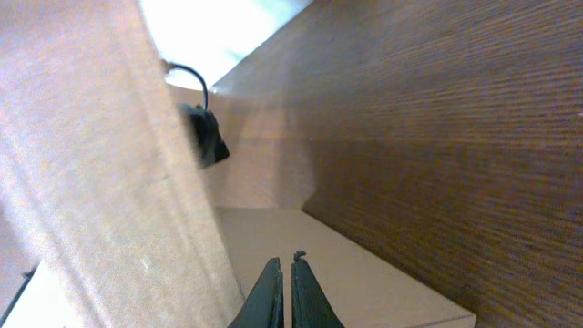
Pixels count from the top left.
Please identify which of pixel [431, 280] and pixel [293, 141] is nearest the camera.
Pixel [431, 280]
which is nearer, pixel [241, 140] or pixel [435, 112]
Pixel [435, 112]
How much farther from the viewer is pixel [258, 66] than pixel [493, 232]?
About 33.5 cm
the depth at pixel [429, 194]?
About 16.4 cm
